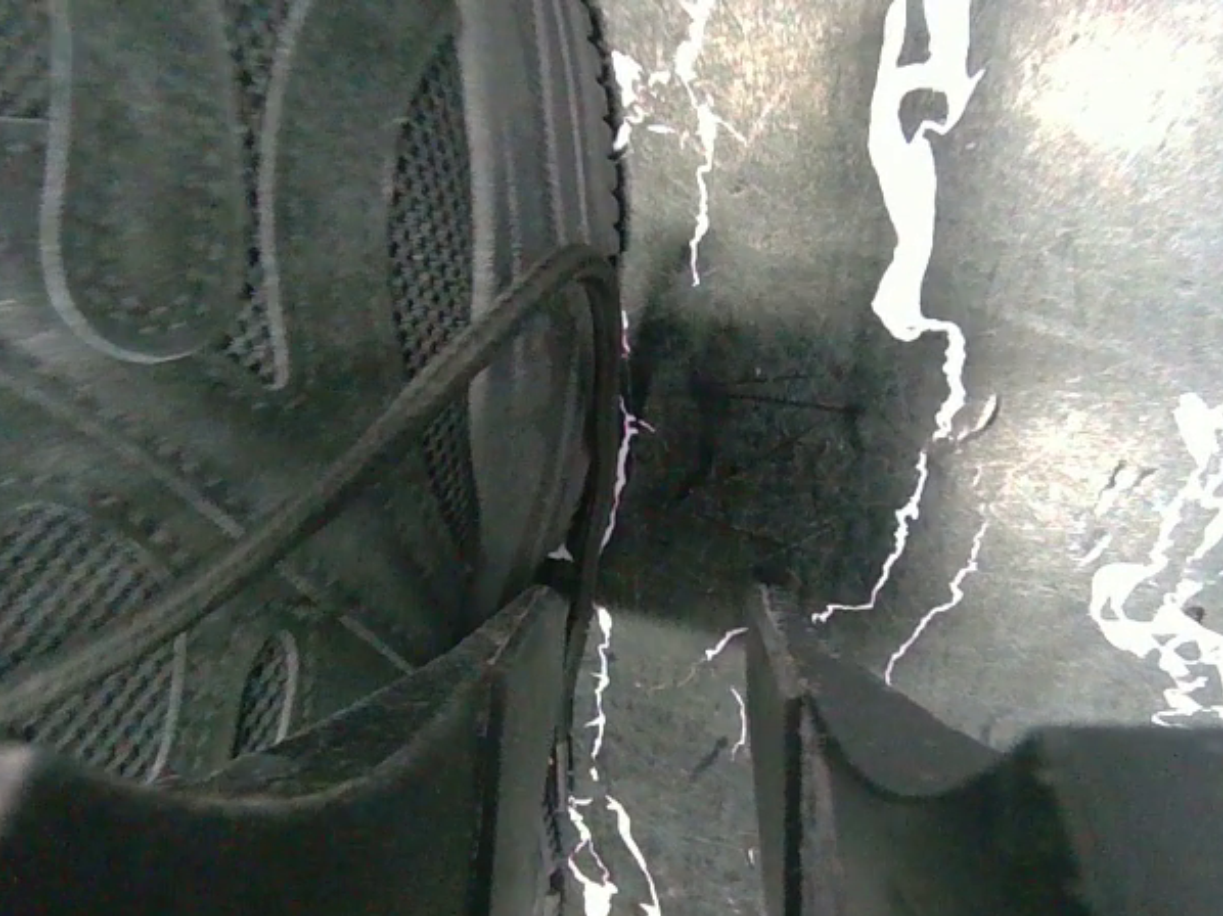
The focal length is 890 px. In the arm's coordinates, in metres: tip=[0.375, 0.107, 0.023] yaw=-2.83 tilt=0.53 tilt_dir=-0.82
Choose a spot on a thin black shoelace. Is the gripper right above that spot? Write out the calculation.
Thin black shoelace: pixel (203, 591)
Going straight down, the gripper lands at: (665, 573)
Error right in the picture ≈ -0.029 m
Error up in the picture ≈ 0.031 m (measured in the arm's xy plane; from this camera angle, the point appears below the landing spot)
Picture right, in the arm's axes = (cos(yaw), sin(yaw)) = (cos(-2.83), sin(-2.83)) = (-0.952, -0.307)
Picture up, in the arm's axes = (-sin(yaw), cos(yaw)) = (0.307, -0.952)
Move = error right · picture right + error up · picture up = -0.029 · (-0.952, -0.307) + 0.031 · (0.307, -0.952) = (0.037, -0.021) m
Goal = tip + move = (0.375, 0.107) + (0.037, -0.021) = (0.412, 0.086) m
Distance to move = √(0.037² + (-0.021)²) = 0.043 m
Lined up (within 0.02 m)? 0.043 ≥ 0.02, so no
